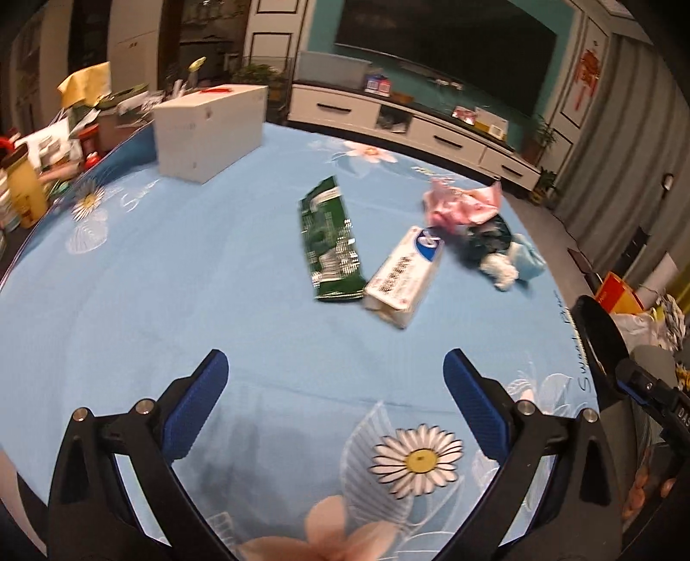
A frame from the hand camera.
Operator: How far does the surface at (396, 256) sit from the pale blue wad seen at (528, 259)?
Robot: 19.8 cm
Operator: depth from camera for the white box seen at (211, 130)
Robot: 29.4 cm
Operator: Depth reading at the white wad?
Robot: 28.6 cm
